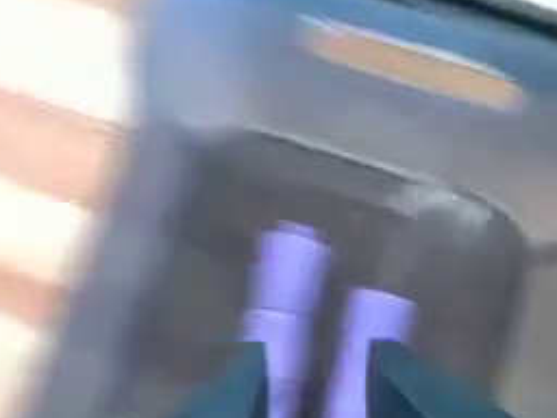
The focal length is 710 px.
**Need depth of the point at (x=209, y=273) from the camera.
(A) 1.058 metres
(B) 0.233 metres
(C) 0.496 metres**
B

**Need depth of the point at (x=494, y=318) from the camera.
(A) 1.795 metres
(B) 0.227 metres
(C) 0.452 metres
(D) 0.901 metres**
B

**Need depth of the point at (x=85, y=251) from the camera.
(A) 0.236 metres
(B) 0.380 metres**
A

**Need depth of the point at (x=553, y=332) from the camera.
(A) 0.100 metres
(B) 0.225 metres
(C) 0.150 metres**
B

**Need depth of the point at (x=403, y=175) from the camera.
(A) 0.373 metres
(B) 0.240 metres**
B

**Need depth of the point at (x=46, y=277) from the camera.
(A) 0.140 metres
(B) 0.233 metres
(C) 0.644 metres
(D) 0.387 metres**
B

